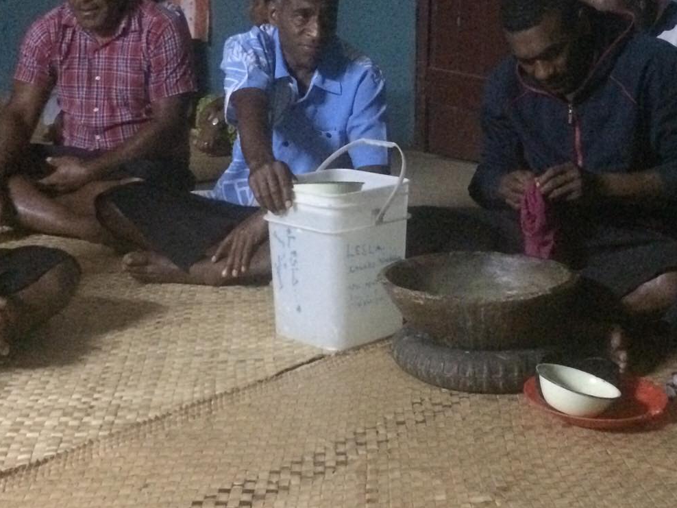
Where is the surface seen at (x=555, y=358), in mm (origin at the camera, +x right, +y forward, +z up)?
(470, 2424, -224)

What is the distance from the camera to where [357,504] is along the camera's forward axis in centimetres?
192

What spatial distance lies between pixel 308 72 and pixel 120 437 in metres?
1.30

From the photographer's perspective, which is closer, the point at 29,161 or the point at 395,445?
the point at 395,445

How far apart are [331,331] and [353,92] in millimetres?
771

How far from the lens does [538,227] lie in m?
2.61

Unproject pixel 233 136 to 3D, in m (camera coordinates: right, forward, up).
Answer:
(-0.50, 5.25, 0.56)

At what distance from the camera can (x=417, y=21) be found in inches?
205

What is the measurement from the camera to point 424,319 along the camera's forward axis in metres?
2.41

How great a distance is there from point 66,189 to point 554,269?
68.1 inches

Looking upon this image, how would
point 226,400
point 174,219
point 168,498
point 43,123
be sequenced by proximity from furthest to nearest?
point 43,123 > point 174,219 > point 226,400 > point 168,498

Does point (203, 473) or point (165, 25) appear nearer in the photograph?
point (203, 473)

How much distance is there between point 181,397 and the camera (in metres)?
2.40

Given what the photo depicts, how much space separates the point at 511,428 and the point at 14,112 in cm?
203

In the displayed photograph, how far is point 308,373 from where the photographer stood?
8.30 feet

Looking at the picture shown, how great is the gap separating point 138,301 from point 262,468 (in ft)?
3.69

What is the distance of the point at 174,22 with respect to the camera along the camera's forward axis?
11.5ft

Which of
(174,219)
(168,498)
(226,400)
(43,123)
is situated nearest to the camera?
(168,498)

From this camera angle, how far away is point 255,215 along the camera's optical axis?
3.11 meters

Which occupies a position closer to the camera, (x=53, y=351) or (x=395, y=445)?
(x=395, y=445)

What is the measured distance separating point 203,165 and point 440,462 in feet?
10.5

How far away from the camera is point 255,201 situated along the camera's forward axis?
3.26 meters

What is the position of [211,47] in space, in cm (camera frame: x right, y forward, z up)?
(-72, 627, 117)
